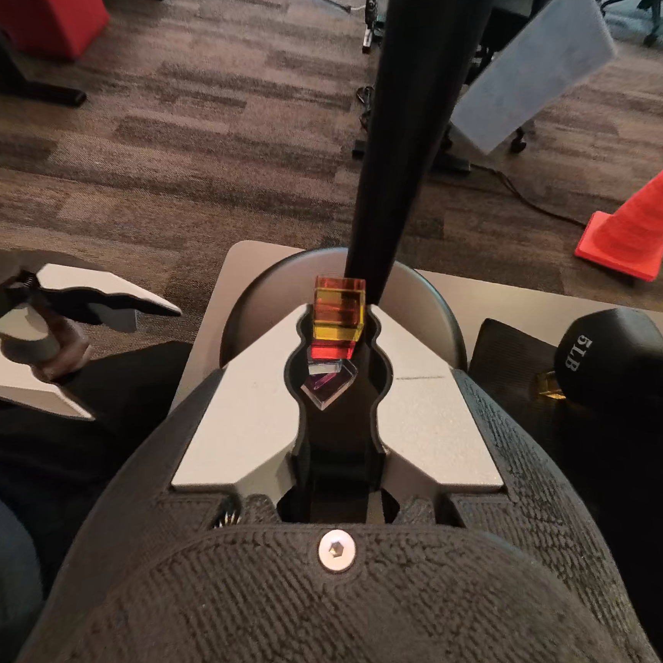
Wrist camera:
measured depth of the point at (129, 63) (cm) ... 163.4
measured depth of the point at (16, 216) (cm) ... 120.5
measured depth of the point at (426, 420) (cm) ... 7.7
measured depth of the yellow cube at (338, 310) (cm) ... 14.4
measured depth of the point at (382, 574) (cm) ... 4.7
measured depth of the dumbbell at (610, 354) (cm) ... 21.6
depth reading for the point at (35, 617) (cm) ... 30.0
